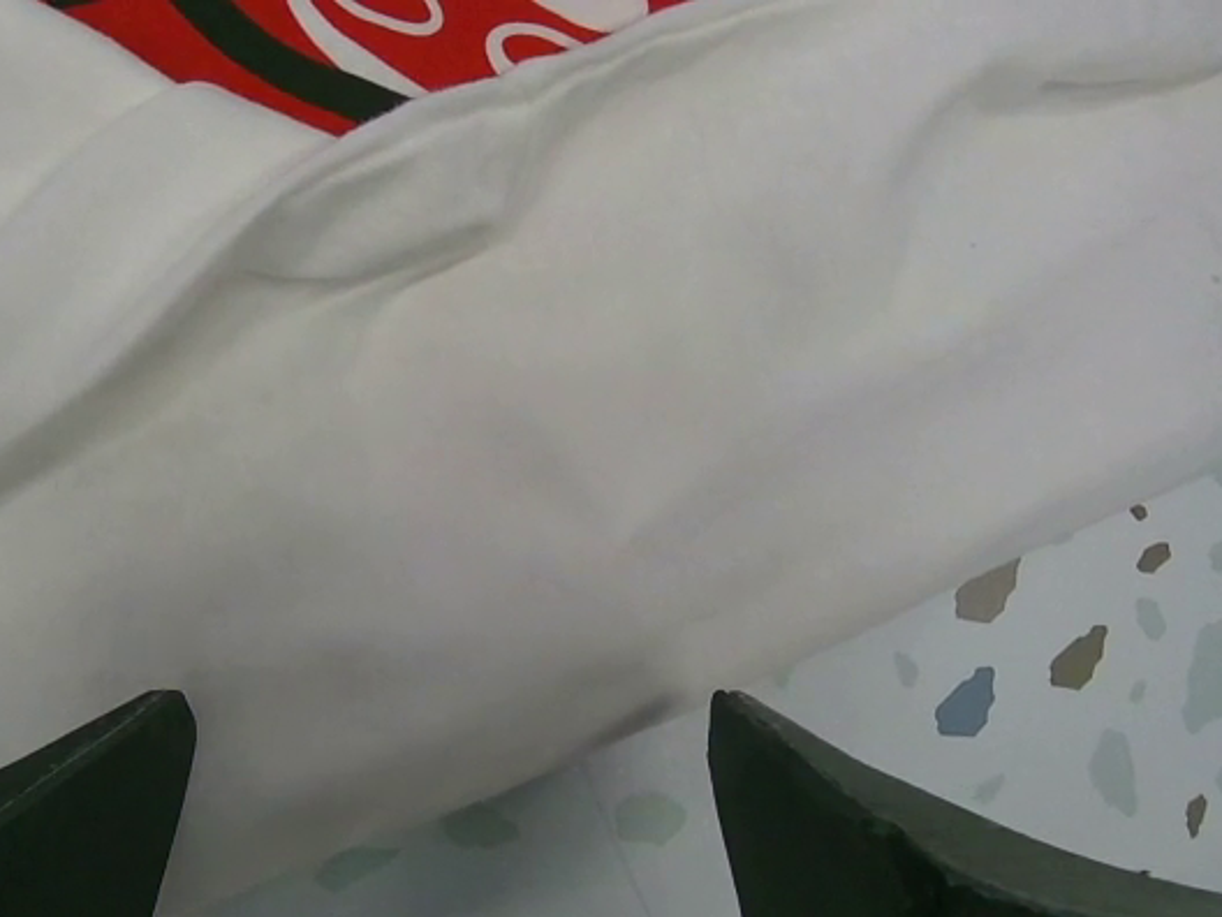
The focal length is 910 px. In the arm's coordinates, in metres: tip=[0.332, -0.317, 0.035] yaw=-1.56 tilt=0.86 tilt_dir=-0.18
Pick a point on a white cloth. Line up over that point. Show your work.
White cloth: pixel (473, 429)
Spot straight below the gripper: (428, 695)
Gap right in the image ≈ 0.008 m
Gap up in the image ≈ 0.049 m
Image right, in the arm's axes = (cos(yaw), sin(yaw)) = (cos(-1.56), sin(-1.56)) = (0.011, -1.000)
Image up, in the arm's axes = (-sin(yaw), cos(yaw)) = (1.000, 0.011)
Move = gap right * image right + gap up * image up = 0.008 * (0.011, -1.000) + 0.049 * (1.000, 0.011) = (0.049, -0.007) m
New position = tip + move = (0.332, -0.317) + (0.049, -0.007) = (0.381, -0.324) m
Length of the move = sqrt(0.049^2 + (-0.007)^2) = 0.049 m
Already lined up (within 0.02 m)? 0.049 >= 0.02, so no
